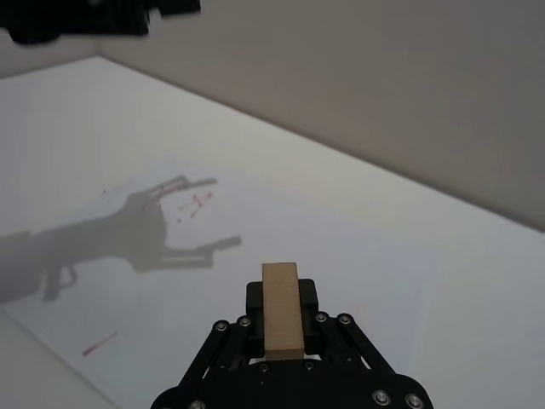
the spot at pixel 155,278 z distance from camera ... 24.8 cm.
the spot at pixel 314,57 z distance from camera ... 34.1 cm.
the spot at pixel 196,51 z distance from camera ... 43.5 cm.
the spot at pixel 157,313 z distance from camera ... 23.0 cm.
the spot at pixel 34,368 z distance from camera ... 20.8 cm.
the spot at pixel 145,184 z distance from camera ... 31.7 cm.
